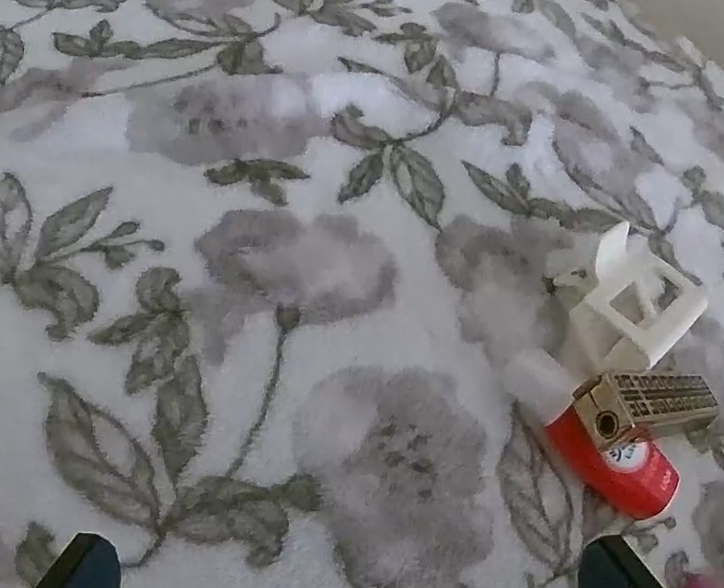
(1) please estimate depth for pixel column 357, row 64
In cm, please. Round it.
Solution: 25
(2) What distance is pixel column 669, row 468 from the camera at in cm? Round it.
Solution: 17
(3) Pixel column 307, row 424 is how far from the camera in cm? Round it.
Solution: 17
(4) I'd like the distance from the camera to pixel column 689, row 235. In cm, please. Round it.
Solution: 24
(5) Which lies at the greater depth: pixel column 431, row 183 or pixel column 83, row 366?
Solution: pixel column 431, row 183
